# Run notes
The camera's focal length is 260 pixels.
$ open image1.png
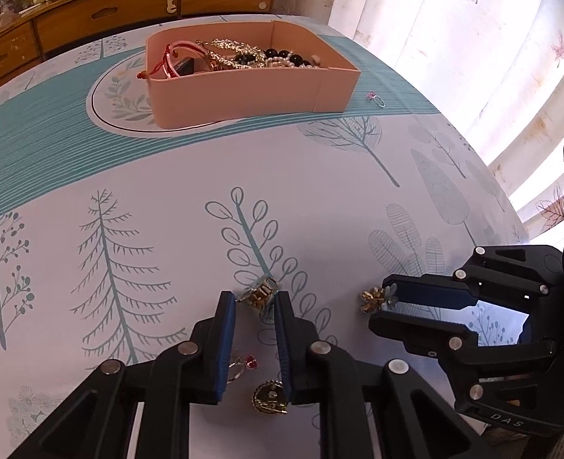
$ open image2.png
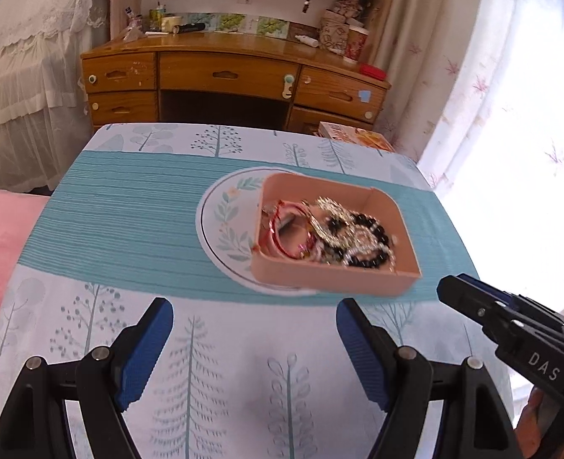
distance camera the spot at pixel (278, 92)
0.799 m, roughly.
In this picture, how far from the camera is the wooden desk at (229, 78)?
The depth is 0.752 m.
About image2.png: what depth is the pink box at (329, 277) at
It's roughly 0.237 m from the lens.
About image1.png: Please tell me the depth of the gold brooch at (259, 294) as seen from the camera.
That's 0.127 m.
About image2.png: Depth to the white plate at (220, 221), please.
I'd say 0.288 m.
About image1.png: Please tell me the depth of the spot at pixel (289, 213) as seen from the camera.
Close to 0.157 m.
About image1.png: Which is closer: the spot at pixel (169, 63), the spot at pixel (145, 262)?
The closer one is the spot at pixel (145, 262).
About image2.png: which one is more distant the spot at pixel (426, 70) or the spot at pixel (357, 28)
The spot at pixel (357, 28) is further away.
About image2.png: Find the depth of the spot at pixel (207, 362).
I'd say 0.187 m.
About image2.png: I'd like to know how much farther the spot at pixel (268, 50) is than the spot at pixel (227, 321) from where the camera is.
0.522 m.
